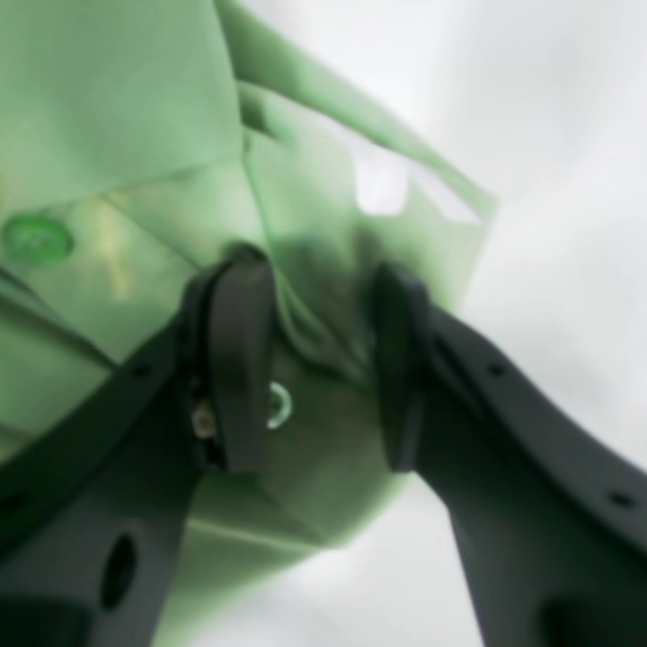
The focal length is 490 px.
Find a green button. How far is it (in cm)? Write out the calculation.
Pixel: (36, 239)
Edges: (3, 239), (73, 239)
Span in pixels = 73 - 3 = 70 px
Actual span ≈ 1.7 cm
Distance from the camera = focal length × actual span / span in pixels = 490 × 1.7 / 70 = 11.9 cm
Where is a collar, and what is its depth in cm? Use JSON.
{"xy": [104, 134], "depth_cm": 11.4}
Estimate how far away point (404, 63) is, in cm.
13.3
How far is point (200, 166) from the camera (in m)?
0.12
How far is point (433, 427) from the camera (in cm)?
8.8
